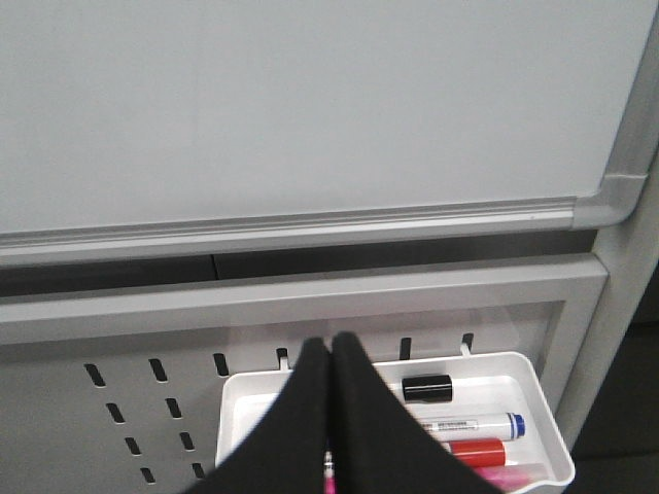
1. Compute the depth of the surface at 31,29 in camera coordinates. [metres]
0.191 m
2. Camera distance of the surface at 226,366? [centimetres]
32.8 cm
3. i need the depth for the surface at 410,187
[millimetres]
245 mm
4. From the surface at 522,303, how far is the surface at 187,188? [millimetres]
197 mm
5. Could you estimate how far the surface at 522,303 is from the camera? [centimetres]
29.5 cm
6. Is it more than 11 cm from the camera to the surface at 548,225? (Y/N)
Y
